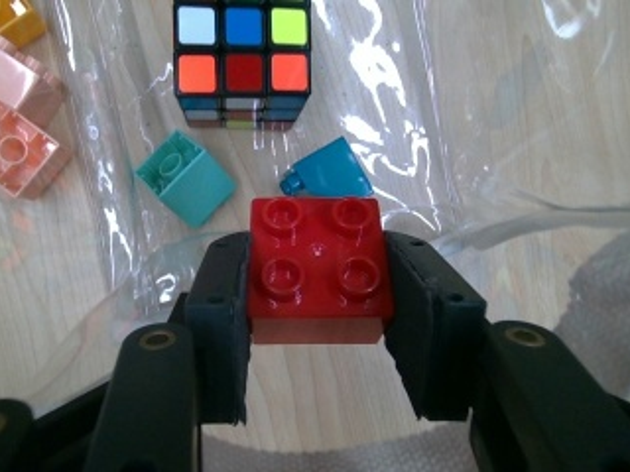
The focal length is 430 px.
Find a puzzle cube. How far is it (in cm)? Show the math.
Location: (243, 59)
Opposite edges: (174, 64), (310, 64)
Apparent span = 310 - 174 = 136 px
Real span ≈ 5.4 cm
Distance = focal length * real span / apparent span = 430 * 5.4 / 136 = 17.1 cm
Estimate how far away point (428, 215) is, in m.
0.245
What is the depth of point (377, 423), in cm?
24.6
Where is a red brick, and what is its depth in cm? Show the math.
Location: (317, 268)
Opposite edges: (320, 197), (320, 343)
Apparent span = 343 - 197 = 146 px
Real span ≈ 3.5 cm
Distance = focal length * real span / apparent span = 430 * 3.5 / 146 = 10.3 cm
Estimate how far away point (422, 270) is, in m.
0.081
